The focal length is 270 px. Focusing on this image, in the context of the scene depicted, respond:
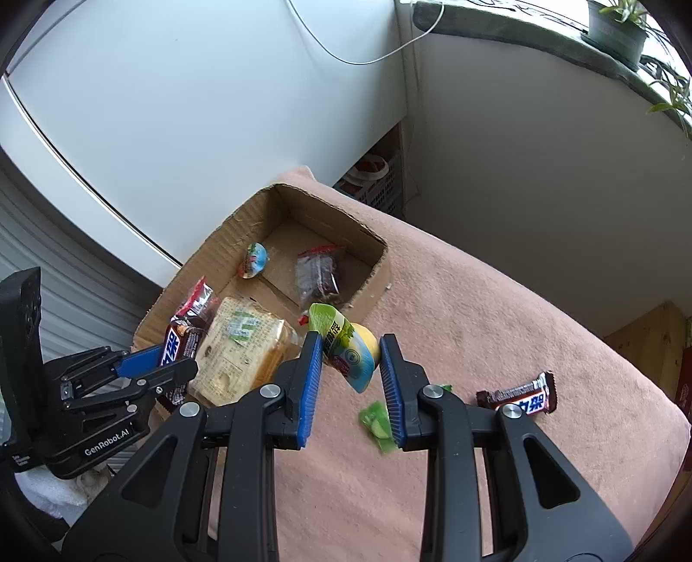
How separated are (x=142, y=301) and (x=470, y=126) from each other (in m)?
0.804

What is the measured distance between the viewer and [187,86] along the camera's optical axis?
204 mm

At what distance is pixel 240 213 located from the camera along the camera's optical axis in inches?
10.81

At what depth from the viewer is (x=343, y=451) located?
200 millimetres

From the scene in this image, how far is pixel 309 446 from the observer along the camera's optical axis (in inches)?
8.10

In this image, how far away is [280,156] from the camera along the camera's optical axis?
38.1 cm

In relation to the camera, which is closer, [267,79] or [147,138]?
[147,138]

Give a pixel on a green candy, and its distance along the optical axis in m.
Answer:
(379,422), 0.203 m

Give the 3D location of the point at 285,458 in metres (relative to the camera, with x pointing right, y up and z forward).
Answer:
(-0.058, -0.174, 0.201)

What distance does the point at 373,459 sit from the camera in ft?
0.632

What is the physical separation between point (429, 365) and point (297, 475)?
162mm

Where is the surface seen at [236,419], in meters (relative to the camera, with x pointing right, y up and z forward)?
(-0.032, -0.041, 0.063)

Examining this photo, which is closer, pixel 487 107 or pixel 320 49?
pixel 320 49

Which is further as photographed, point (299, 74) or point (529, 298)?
point (299, 74)

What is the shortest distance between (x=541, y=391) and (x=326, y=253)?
243 millimetres

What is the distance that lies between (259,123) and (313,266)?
0.762 ft

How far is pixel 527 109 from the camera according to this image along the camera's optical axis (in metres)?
0.373

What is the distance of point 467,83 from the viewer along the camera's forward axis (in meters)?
0.417
